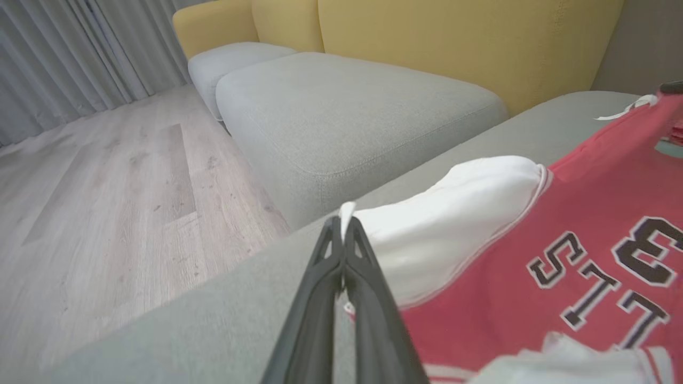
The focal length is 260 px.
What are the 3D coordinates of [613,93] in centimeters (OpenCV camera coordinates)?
(55.3, -22.4, 50.0)

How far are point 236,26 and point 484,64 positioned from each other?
2132mm

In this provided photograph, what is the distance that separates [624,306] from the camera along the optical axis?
0.172 m

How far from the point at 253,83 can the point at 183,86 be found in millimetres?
2430

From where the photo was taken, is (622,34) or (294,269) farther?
(622,34)

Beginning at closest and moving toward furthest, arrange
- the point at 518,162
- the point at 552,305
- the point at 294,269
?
the point at 518,162
the point at 552,305
the point at 294,269

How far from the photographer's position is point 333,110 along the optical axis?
59.5 cm

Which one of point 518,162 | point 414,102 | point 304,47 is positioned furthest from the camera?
point 304,47

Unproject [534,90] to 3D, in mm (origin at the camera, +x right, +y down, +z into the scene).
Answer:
(464, -270, 609)

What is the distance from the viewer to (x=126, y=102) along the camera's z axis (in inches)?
103.11

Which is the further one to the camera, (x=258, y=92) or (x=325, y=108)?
(x=258, y=92)

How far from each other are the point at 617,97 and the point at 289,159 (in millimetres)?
651

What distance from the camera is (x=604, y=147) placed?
8.77 inches

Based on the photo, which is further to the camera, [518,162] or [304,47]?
[304,47]

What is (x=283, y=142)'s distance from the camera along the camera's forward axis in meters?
0.571

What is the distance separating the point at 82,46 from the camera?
2.254 m

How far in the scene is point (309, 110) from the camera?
24.65 inches

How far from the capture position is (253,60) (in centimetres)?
130.6

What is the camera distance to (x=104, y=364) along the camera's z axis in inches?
8.78

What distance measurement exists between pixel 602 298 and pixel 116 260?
3.854 ft

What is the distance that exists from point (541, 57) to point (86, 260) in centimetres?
148.4

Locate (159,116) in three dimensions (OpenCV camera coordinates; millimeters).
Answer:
(-1467, -703, 2055)

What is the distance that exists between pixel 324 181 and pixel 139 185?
3.994ft
